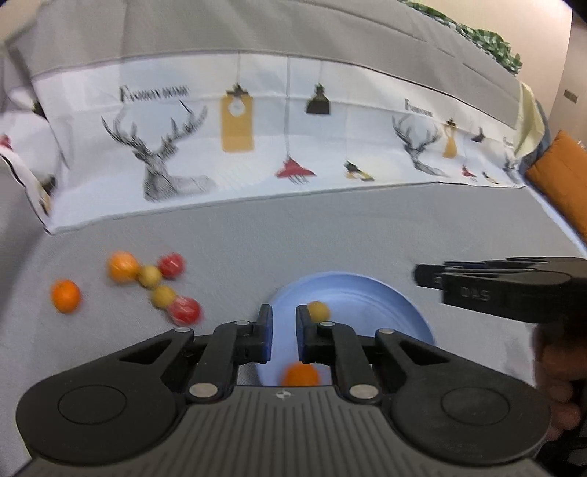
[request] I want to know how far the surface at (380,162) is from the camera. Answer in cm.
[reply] 60.0cm
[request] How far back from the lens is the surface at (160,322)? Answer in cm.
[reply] 26.2cm
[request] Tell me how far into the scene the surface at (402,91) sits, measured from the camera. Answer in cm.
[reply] 54.4cm
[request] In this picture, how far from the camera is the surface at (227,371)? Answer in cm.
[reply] 7.0cm
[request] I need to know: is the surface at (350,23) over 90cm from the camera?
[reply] no
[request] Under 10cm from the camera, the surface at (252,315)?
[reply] no
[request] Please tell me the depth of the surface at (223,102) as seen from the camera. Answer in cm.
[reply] 44.8cm
